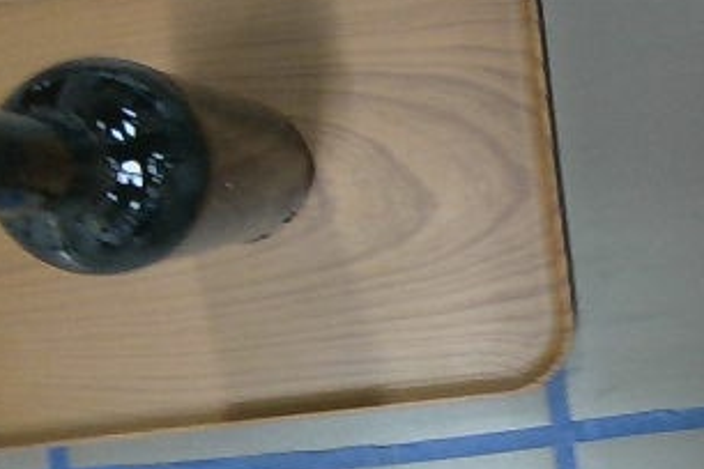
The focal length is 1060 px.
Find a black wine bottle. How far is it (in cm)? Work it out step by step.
Pixel: (116, 171)
Opposite edges: (61, 65), (110, 271)
Span in pixels = √((110 - 61)² + (271 - 65)²) = 212 px
True span ≈ 6.7 cm
Distance = focal length · true span / span in pixels = 1060 · 6.7 / 212 = 33.5 cm
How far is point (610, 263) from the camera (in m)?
0.490
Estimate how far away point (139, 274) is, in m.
0.503
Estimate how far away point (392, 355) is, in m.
0.497
